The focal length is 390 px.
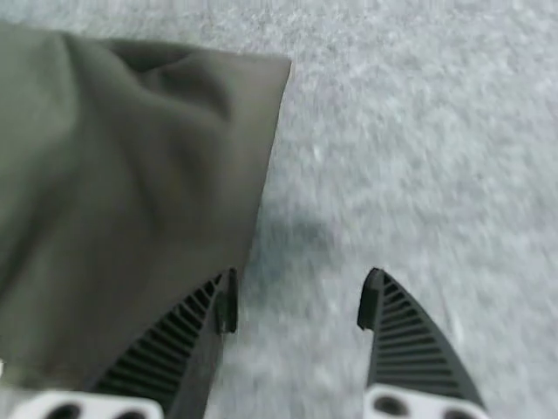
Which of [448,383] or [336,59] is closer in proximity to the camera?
[448,383]

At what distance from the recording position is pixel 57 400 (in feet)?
0.236

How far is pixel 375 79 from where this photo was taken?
0.174 meters

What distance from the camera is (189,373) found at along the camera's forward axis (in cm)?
8.9

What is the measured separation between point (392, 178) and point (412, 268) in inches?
1.47

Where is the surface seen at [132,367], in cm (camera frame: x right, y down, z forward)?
(-3.3, 3.4, 8.6)

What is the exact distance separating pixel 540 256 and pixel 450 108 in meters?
0.067

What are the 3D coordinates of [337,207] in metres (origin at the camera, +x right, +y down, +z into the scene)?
(0.022, -0.001, 0.165)

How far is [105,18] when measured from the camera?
21.4cm

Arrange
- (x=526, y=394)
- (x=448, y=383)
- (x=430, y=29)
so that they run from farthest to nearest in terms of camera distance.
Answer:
1. (x=430, y=29)
2. (x=526, y=394)
3. (x=448, y=383)

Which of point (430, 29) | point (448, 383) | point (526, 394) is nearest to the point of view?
point (448, 383)

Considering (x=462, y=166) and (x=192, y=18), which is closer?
(x=462, y=166)

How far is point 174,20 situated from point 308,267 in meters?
0.145

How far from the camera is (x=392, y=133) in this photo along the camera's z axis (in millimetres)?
167

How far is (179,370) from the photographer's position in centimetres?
8.7

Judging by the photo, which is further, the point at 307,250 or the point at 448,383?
the point at 307,250

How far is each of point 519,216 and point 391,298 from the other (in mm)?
75

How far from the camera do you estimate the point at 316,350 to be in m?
0.154

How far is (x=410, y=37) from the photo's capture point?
175mm

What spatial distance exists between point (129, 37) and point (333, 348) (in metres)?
0.184

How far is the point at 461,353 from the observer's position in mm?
143

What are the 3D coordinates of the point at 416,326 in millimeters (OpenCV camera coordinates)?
(33, 29, 98)

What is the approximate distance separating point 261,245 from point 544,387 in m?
0.115
